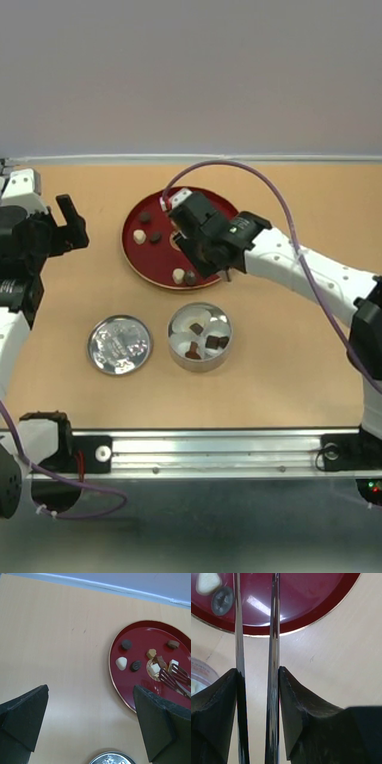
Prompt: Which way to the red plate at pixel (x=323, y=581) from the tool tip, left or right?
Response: Right.

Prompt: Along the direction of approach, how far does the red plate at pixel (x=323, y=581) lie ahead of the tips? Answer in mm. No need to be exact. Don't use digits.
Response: One hundred seventy-one millimetres.

